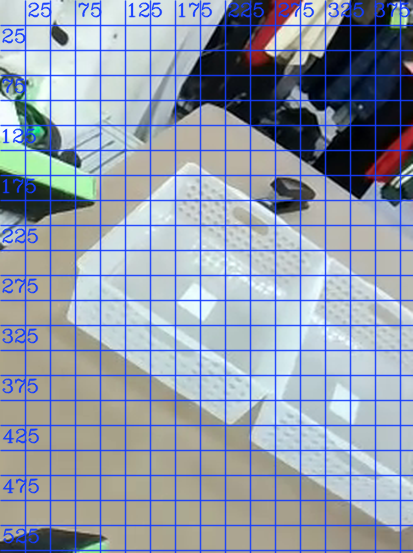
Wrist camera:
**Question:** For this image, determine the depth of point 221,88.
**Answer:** approximately 2.81 meters

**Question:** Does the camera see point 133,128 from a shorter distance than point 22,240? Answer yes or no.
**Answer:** no

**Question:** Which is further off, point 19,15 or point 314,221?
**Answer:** point 19,15

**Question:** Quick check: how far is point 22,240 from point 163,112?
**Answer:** approximately 2.08 meters

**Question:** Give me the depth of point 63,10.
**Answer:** approximately 0.94 meters

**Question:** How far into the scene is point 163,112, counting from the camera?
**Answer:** approximately 2.59 meters

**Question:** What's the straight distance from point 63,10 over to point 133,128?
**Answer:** approximately 1.46 meters

